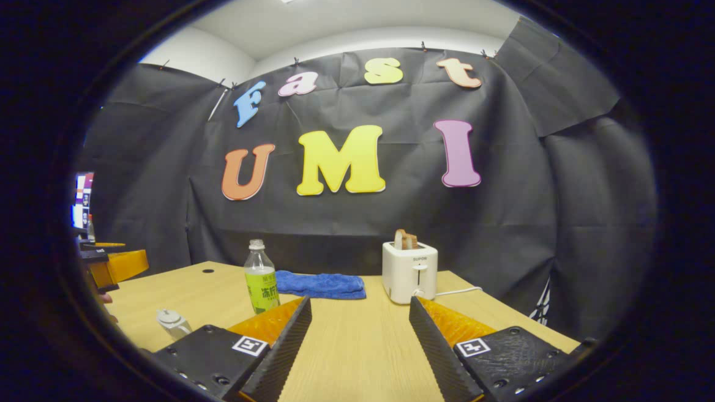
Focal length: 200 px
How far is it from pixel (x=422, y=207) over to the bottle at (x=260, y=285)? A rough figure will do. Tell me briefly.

A straight line from pixel (x=422, y=207) to the bottle at (x=260, y=285) would be 56 centimeters long.

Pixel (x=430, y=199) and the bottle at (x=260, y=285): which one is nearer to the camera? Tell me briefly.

Of pixel (x=430, y=199) and the bottle at (x=260, y=285), the shallower in depth is the bottle at (x=260, y=285).

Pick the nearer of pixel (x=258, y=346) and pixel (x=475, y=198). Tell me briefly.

Measured from the camera, the closer of pixel (x=258, y=346) and pixel (x=475, y=198) is pixel (x=258, y=346).

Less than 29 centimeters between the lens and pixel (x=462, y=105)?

no

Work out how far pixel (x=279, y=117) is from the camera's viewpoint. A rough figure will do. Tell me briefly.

Relative to the camera, pixel (x=279, y=117) sits at a depth of 90 centimeters.

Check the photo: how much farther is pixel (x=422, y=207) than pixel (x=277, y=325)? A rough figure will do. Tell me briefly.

The camera's distance to pixel (x=422, y=207) is greater than its distance to pixel (x=277, y=325) by 57 centimeters.

